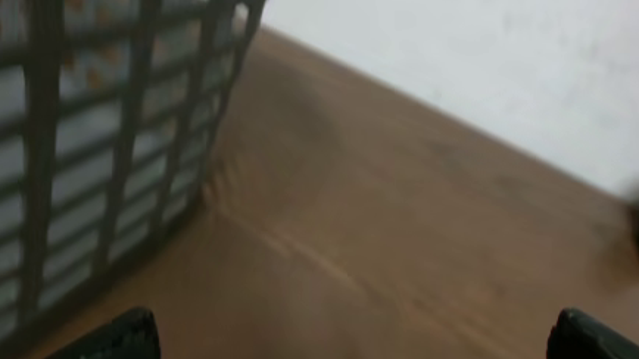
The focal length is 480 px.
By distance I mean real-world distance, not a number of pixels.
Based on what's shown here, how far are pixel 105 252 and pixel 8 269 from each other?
61mm

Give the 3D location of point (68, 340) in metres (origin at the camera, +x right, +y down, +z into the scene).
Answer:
(-0.126, 0.081, 0.249)

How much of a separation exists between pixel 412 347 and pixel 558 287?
0.17 meters

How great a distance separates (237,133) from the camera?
1.418ft

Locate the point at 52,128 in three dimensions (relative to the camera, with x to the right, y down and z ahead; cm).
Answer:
(-8.1, -1.6, 15.0)

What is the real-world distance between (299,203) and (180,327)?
0.463 feet

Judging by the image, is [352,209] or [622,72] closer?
[352,209]

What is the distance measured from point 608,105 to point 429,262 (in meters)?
0.33

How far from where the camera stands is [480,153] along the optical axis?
54.3cm

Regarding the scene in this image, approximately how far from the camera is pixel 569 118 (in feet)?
1.80

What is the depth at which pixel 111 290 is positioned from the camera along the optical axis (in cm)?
27.7

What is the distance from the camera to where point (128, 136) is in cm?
18.9

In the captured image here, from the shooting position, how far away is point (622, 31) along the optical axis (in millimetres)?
489

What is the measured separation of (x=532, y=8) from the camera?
51.5 cm

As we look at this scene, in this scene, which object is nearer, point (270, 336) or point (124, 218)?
point (124, 218)

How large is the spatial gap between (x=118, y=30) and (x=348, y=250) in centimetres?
24.7

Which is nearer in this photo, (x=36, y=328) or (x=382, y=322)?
(x=36, y=328)

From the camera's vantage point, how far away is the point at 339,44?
62.6 centimetres

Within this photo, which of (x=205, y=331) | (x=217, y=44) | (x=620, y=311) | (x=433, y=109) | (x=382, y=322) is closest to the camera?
(x=217, y=44)

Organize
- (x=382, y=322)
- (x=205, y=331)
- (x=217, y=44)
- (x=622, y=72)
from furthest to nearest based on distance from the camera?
(x=622, y=72) > (x=382, y=322) > (x=205, y=331) > (x=217, y=44)

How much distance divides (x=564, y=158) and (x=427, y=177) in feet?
0.72

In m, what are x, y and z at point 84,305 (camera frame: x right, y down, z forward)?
(-0.124, 0.067, 0.264)

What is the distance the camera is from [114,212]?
219mm
